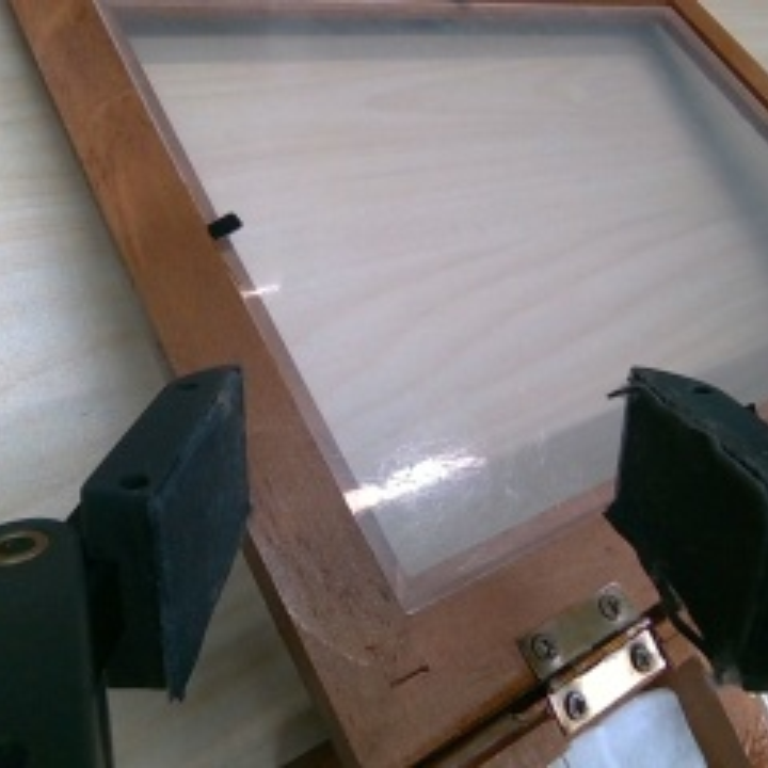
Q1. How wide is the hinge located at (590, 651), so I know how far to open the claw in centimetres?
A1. ~1.5 centimetres

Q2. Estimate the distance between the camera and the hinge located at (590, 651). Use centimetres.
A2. ~11.3 centimetres

